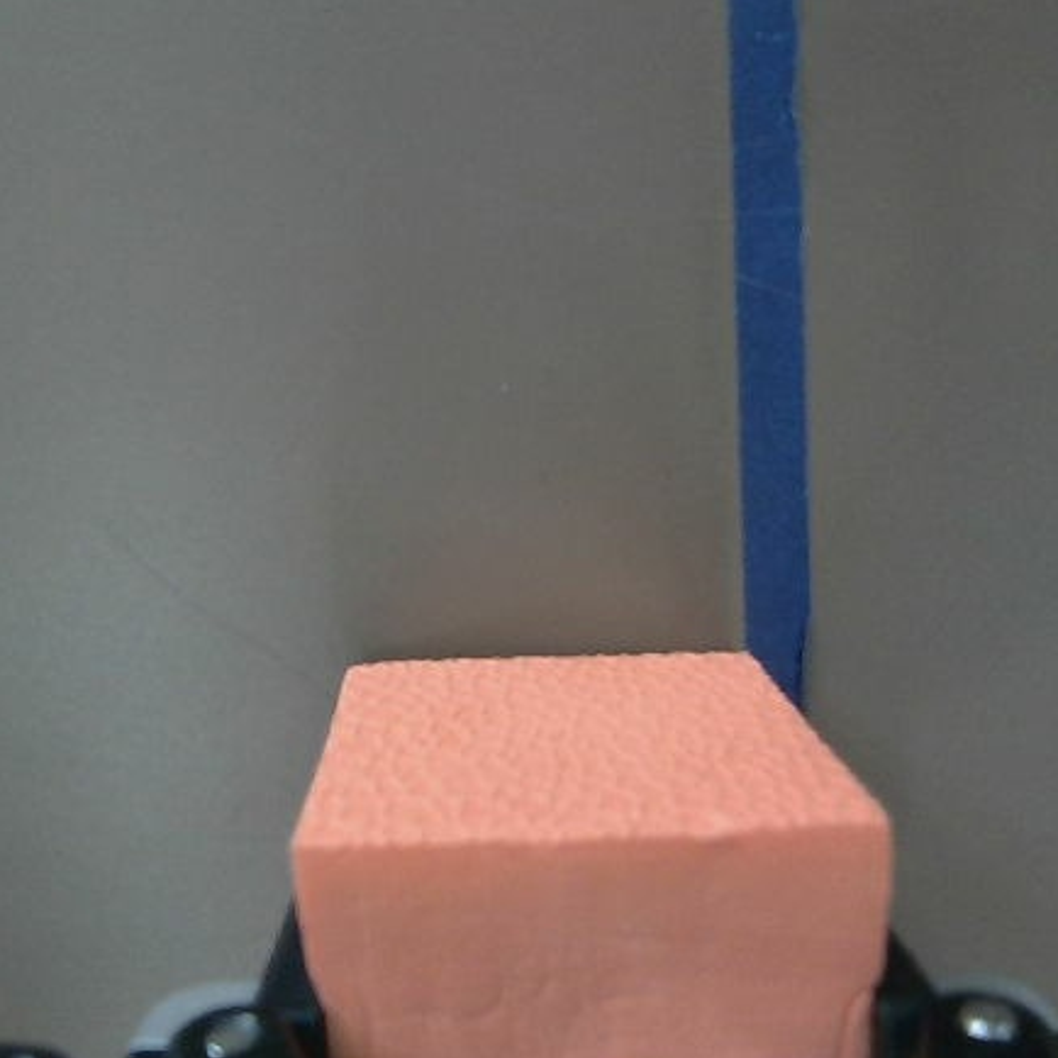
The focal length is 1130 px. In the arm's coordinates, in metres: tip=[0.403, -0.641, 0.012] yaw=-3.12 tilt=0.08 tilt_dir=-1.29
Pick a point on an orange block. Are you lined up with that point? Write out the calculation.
Orange block: at (581, 852)
Going straight down, the gripper lands at: (568, 907)
Gap right in the picture ≈ 0.000 m
Gap up in the picture ≈ 0.024 m
Picture right, in the arm's axes = (cos(yaw), sin(yaw)) = (cos(-3.12), sin(-3.12)) = (-1.000, -0.022)
Picture up, in the arm's axes = (-sin(yaw), cos(yaw)) = (0.022, -1.000)
Move = gap right × picture right + gap up × picture up = 0.000 × (-1.000, -0.022) + 0.024 × (0.022, -1.000) = (0.001, -0.024) m
New position = tip + move = (0.403, -0.641) + (0.001, -0.024) = (0.404, -0.665) m
Length of the move = √(0.001² + (-0.024)²) = 0.024 m
Lined up (within 0.02 m)? 0.024 ≥ 0.02, so no
